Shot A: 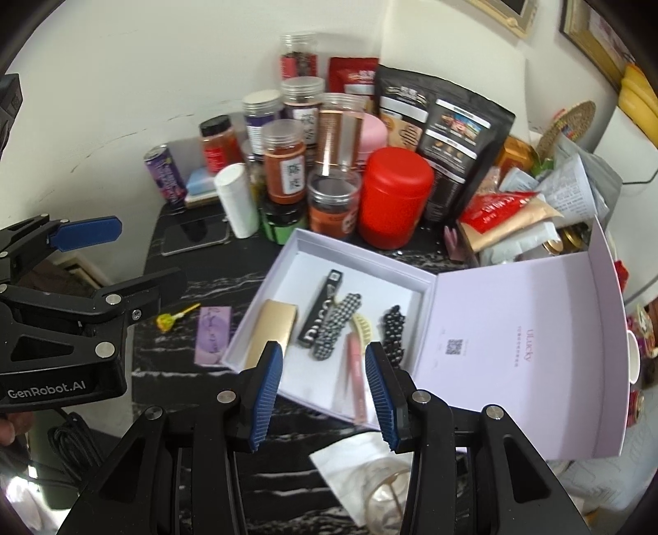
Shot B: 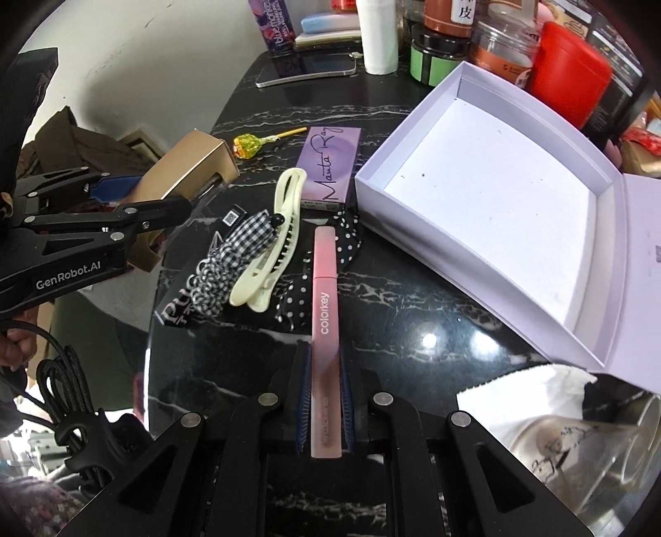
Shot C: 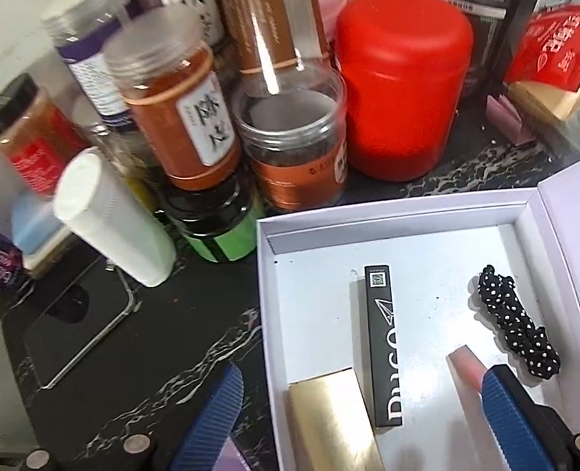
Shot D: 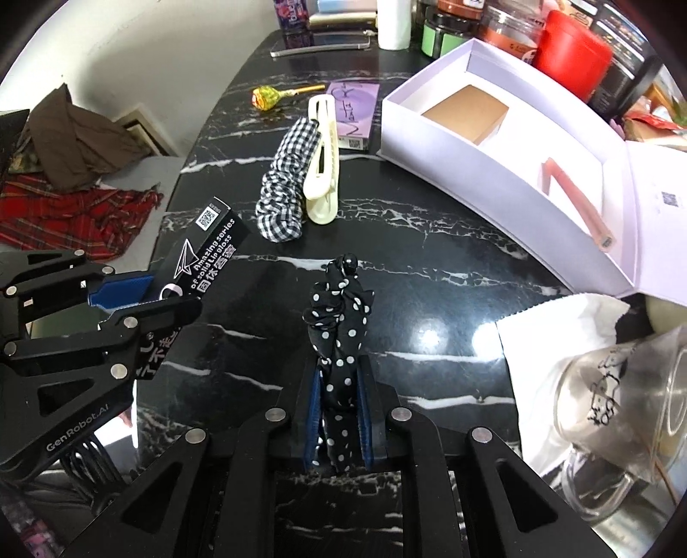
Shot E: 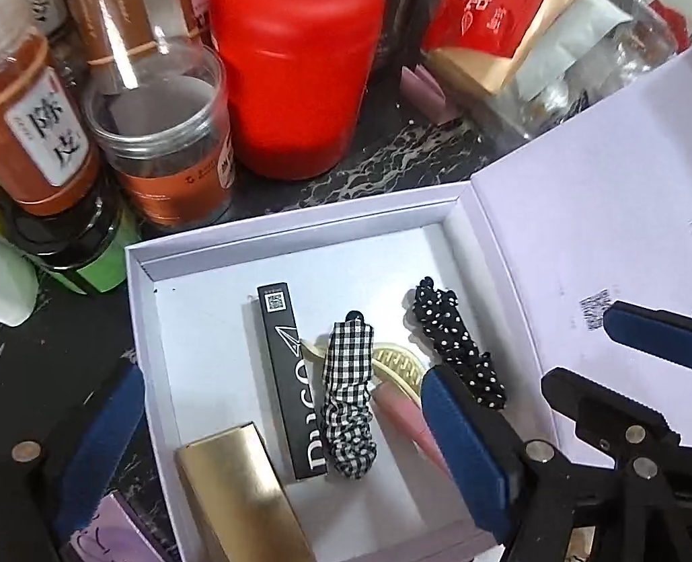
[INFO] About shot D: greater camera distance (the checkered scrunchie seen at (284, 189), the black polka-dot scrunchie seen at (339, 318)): The checkered scrunchie
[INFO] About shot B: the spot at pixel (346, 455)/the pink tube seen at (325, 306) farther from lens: The spot at pixel (346, 455)
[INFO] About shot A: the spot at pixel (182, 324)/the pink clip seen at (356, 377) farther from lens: The spot at pixel (182, 324)
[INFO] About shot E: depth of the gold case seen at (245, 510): 19.0 centimeters
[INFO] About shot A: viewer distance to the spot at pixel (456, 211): 38.6 centimeters
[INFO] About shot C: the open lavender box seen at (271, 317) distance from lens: 25.8 centimeters
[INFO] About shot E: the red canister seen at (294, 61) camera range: 19.0 centimeters
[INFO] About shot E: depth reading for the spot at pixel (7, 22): 9.4 centimeters
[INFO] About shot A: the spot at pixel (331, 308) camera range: 34.8 centimeters
